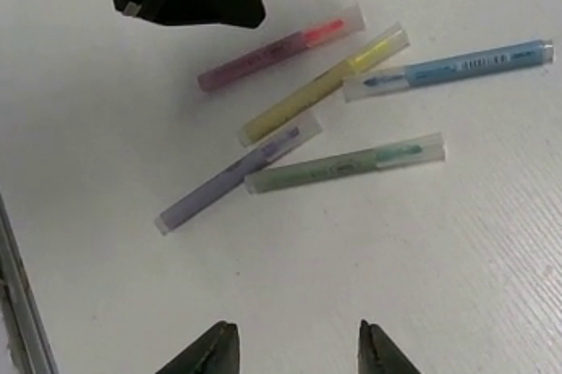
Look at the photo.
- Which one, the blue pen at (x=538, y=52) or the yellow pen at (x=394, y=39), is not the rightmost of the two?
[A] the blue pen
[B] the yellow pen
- B
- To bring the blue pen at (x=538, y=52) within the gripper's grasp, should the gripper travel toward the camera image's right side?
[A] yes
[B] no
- A
